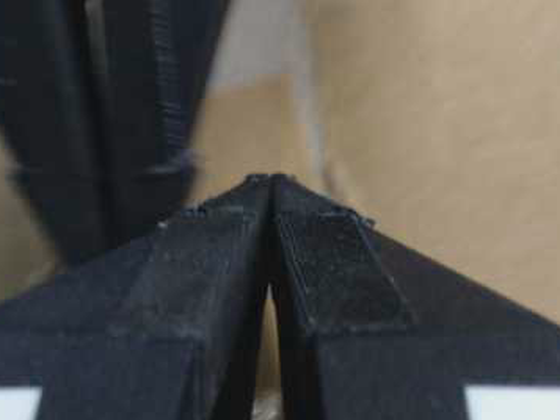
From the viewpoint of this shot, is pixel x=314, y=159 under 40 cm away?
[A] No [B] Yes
B
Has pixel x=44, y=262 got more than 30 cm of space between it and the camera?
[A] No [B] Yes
A
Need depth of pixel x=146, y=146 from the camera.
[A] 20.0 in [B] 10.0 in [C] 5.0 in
C
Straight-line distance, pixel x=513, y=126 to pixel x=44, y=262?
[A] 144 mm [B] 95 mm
B
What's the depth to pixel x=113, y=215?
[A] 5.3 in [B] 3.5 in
A
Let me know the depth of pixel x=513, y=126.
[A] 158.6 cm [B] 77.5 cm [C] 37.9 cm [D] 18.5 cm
D
